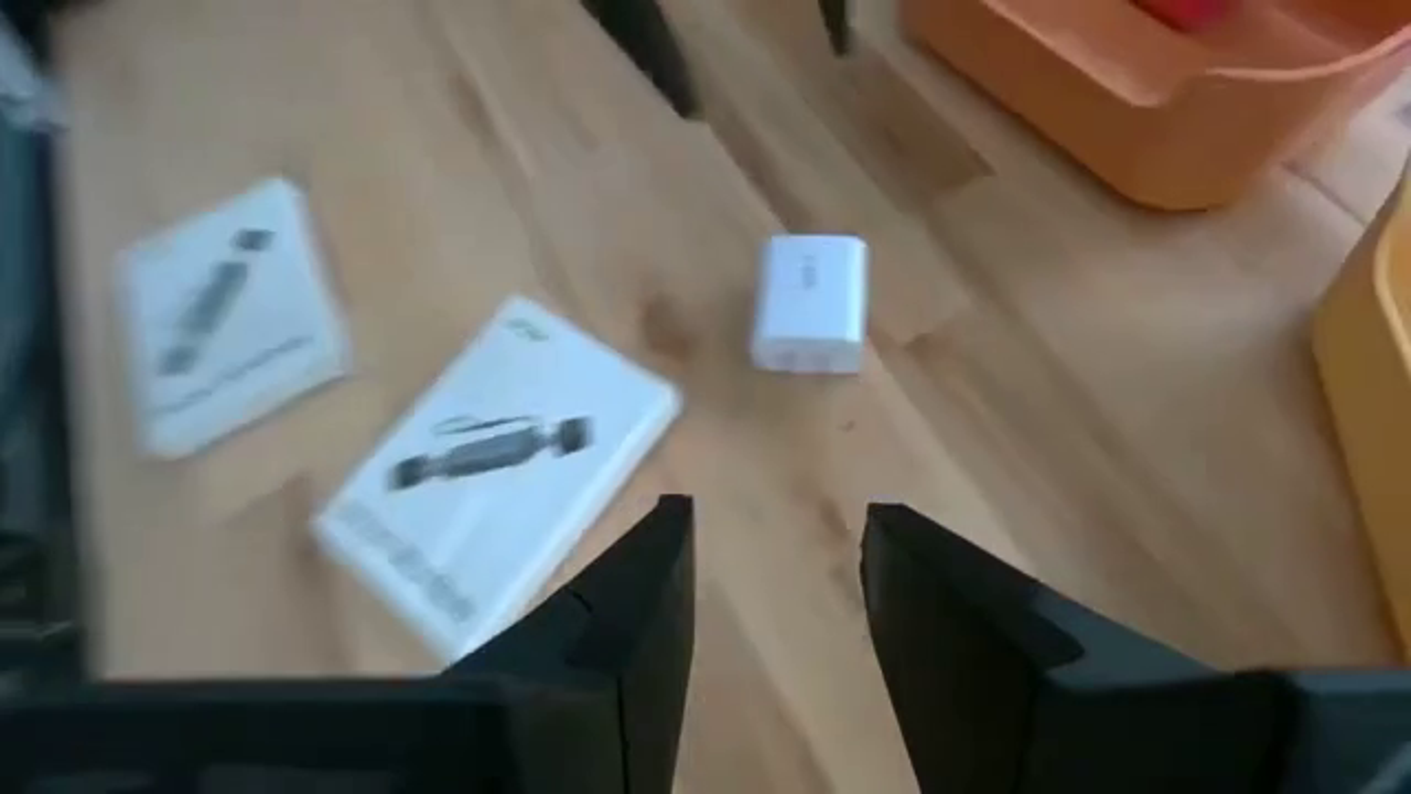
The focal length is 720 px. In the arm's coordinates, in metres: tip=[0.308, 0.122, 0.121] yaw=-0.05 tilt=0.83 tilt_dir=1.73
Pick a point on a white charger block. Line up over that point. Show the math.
White charger block: at (810, 309)
Where the gripper would land: (848, 637)
Gap right in the image ~ -0.004 m
Gap up in the image ~ 0.108 m
Image right, in the arm's axes = (cos(yaw), sin(yaw)) = (cos(-0.05), sin(-0.05)) = (0.999, -0.050)
Image up, in the arm's axes = (-sin(yaw), cos(yaw)) = (0.050, 0.999)
Move = gap right * image right + gap up * image up = -0.004 * (0.999, -0.050) + 0.108 * (0.050, 0.999) = (0.001, 0.108) m
Target = tip + move = (0.308, 0.122) + (0.001, 0.108) = (0.309, 0.230) m
Length of the move = sqrt(0.001**2 + 0.108**2) = 0.108 m
Lined up to begin with (within 0.02 m)? 0.108 >= 0.02, so no
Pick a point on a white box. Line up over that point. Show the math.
White box: at (453, 521)
Where the gripper would land: (848, 637)
Gap right in the image ~ -0.134 m
Gap up in the image ~ 0.040 m
Image right, in the arm's axes = (cos(yaw), sin(yaw)) = (cos(-0.05), sin(-0.05)) = (0.999, -0.050)
Image up, in the arm's axes = (-sin(yaw), cos(yaw)) = (0.050, 0.999)
Move = gap right * image right + gap up * image up = -0.134 * (0.999, -0.050) + 0.040 * (0.050, 0.999) = (-0.132, 0.047) m
Target = tip + move = (0.308, 0.122) + (-0.132, 0.047) = (0.176, 0.169) m
Length of the move = sqrt((-0.132)**2 + 0.047**2) = 0.140 m
Lined up to begin with (within 0.02 m)? 0.140 >= 0.02, so no
